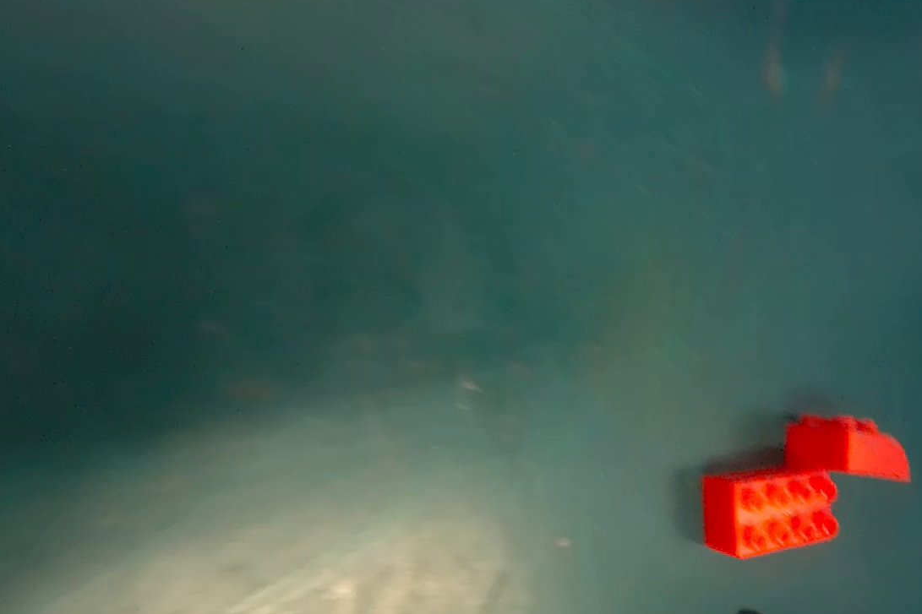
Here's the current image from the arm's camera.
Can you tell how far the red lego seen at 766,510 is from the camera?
Looks like 267mm.
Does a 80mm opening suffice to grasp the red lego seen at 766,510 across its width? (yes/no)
Yes.
